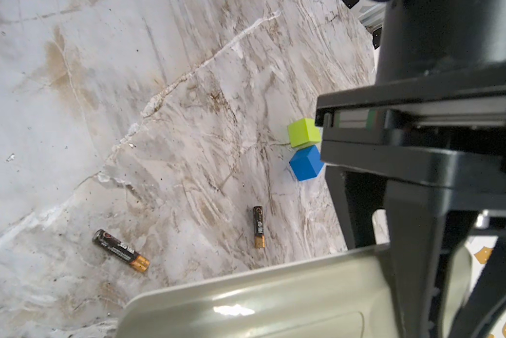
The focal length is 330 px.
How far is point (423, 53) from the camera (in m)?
0.097
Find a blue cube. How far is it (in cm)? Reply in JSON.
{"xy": [306, 162], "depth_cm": 42.0}
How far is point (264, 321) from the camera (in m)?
0.099
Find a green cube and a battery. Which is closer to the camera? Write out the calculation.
Green cube: pixel (302, 131), depth ≈ 42.9 cm
Battery: pixel (104, 239), depth ≈ 23.2 cm
Comparison: 23.2 < 42.9
Closer: battery
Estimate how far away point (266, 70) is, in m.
0.427
